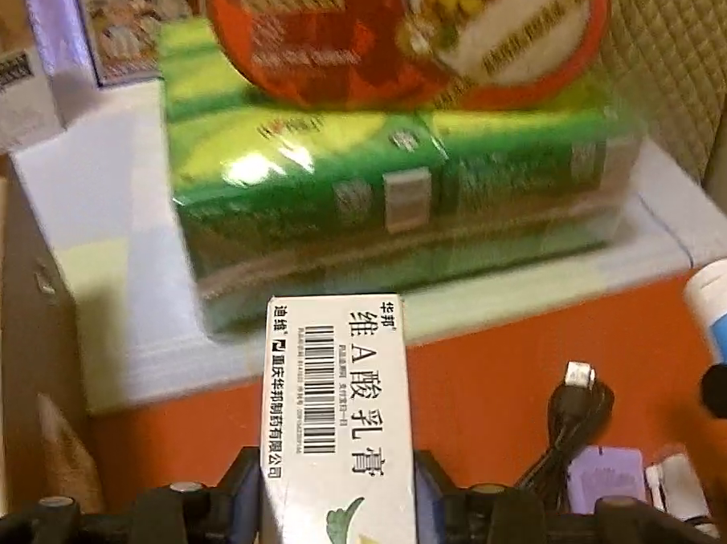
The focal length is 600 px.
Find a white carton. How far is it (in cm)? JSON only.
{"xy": [339, 525], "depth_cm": 13.4}
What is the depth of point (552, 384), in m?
0.310
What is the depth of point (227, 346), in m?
0.333
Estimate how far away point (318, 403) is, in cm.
15.1
